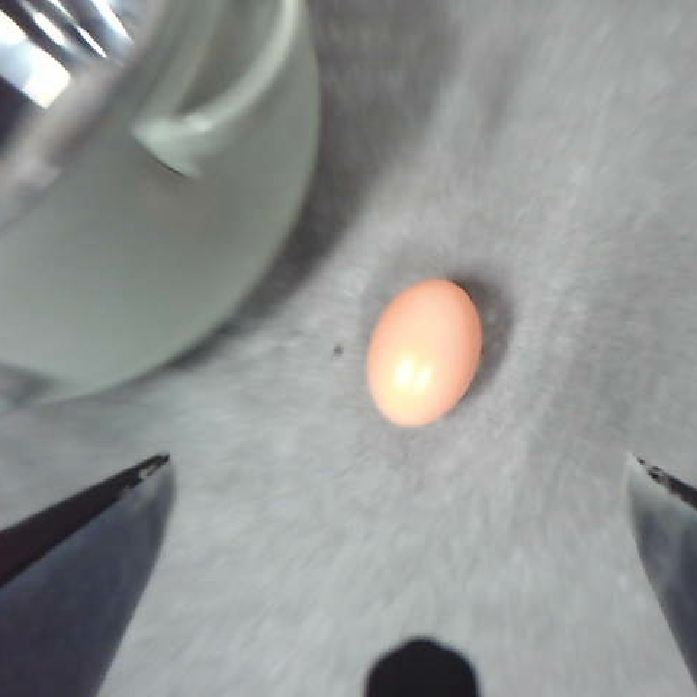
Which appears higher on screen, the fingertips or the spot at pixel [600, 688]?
The fingertips are higher in the image.

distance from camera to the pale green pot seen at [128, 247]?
Somewhere near 21.2 cm.

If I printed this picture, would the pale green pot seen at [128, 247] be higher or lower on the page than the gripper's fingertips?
The pale green pot seen at [128, 247] is higher in the picture.

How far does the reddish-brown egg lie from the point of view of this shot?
That's 24.2 cm.

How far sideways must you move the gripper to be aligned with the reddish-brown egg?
About 0.3 cm to the right.

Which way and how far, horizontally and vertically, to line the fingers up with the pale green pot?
Shift 9.3 cm to the left and 2.5 cm up.

